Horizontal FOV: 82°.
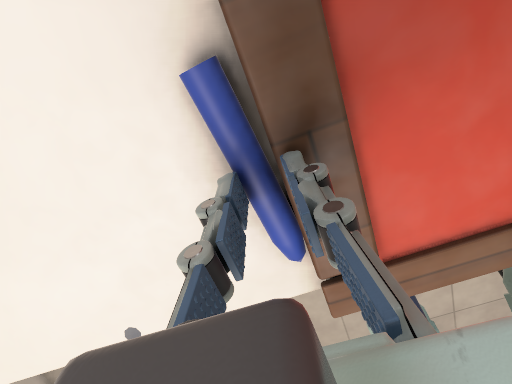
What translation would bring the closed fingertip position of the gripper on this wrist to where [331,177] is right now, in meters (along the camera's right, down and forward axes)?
(0.044, -0.011, 0.020)

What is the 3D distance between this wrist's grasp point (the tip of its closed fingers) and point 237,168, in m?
0.027

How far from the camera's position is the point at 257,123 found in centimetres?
19.5

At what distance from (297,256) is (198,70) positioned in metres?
0.144

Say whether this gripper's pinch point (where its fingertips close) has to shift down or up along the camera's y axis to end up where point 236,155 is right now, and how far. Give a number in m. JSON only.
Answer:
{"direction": "up", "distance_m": 0.024}

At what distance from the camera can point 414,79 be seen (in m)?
0.176

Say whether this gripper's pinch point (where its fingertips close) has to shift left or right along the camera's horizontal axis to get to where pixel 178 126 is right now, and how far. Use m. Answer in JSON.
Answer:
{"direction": "left", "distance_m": 0.057}

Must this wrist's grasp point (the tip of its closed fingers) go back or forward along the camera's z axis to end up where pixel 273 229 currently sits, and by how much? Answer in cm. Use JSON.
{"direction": "forward", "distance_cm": 3.4}

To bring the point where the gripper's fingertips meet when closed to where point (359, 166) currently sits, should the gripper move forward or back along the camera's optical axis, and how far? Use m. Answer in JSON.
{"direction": "forward", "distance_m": 0.026}

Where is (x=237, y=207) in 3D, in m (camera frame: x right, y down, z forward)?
(-0.010, 0.009, 0.164)

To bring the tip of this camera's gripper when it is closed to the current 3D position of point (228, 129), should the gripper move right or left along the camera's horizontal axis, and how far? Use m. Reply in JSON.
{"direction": "left", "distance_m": 0.022}

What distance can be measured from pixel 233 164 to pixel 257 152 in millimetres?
17

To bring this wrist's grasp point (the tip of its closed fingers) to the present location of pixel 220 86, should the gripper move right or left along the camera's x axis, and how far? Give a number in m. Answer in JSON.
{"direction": "left", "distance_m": 0.025}

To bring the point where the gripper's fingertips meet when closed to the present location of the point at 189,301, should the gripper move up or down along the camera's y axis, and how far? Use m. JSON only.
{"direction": "down", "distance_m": 0.035}

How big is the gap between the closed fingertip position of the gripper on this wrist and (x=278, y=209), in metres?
0.030

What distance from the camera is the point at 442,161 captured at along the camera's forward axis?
200 mm

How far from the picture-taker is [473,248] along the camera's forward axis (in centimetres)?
22.3

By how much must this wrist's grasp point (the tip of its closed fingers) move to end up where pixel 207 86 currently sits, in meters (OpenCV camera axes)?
(-0.032, -0.059, -0.011)

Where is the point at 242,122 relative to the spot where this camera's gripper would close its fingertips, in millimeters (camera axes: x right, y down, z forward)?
(-13, -43, 3)
